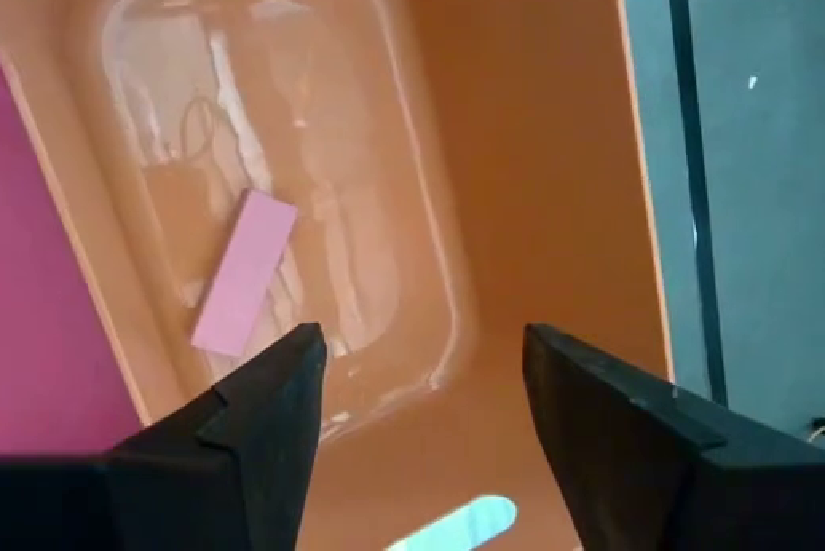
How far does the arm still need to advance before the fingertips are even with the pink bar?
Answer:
about 125 mm
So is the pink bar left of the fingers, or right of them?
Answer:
left
